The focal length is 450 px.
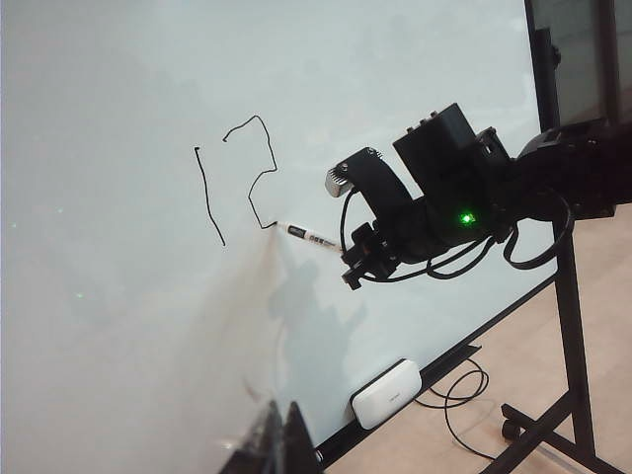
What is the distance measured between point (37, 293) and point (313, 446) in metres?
0.453

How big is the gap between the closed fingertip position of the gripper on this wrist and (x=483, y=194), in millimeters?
308

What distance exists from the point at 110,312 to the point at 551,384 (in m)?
1.494

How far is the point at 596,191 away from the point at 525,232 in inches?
23.25

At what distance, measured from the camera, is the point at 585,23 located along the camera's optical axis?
3008mm

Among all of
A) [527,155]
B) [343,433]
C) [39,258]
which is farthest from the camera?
[343,433]

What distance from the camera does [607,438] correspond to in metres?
1.294

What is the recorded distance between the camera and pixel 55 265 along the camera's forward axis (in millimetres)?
484

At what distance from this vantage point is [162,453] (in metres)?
0.585

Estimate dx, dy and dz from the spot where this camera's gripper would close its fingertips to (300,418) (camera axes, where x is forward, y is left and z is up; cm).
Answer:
(59.0, 2.7, -23.6)

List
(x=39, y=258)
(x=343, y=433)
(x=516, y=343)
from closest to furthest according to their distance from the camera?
(x=39, y=258) → (x=343, y=433) → (x=516, y=343)

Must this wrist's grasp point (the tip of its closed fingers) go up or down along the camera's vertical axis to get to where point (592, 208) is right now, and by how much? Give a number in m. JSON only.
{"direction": "up", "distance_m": 0.059}

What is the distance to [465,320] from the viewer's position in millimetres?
831

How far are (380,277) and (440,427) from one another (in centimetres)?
126.2

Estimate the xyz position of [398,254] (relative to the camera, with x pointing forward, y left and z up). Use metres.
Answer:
(0.448, -0.074, -0.016)

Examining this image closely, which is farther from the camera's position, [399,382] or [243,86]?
[399,382]

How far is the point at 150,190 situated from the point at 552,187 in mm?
412

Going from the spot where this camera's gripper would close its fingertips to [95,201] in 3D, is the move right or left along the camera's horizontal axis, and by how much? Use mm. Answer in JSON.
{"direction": "left", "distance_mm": 241}

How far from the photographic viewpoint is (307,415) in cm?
69.1

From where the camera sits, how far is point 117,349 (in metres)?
0.532

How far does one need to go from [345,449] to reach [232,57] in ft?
1.934

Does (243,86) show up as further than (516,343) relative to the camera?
No

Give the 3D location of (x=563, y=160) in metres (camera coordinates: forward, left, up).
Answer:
(0.323, -0.171, 0.056)

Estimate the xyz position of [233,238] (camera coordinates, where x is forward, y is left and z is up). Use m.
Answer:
(0.577, 0.117, 0.000)

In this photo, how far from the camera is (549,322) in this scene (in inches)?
71.24

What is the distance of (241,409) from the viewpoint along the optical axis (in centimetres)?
63.1
